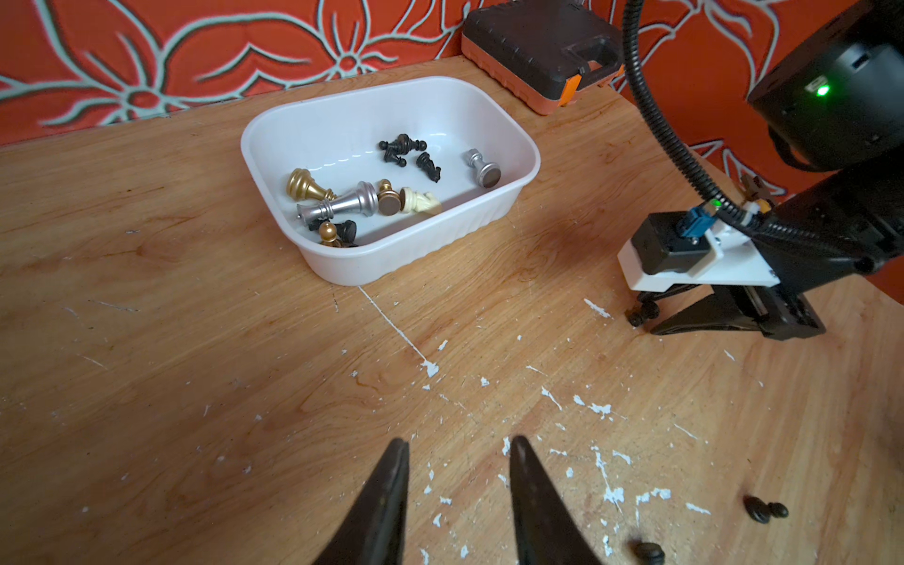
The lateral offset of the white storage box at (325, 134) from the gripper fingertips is 13cm left.
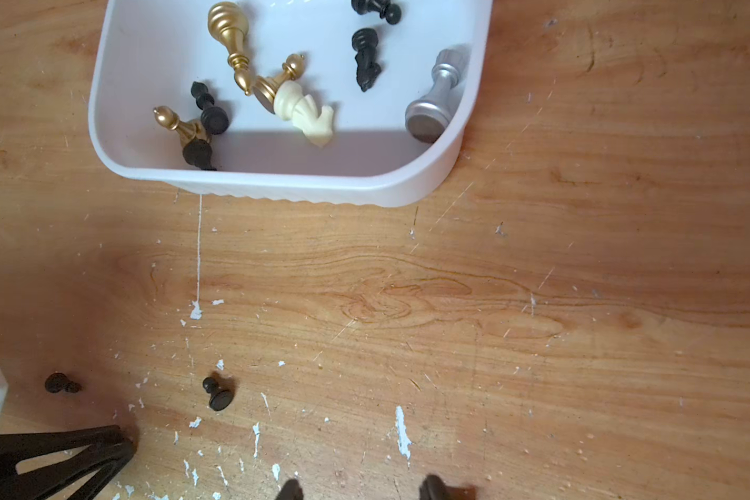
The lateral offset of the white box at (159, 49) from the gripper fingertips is 15cm left.
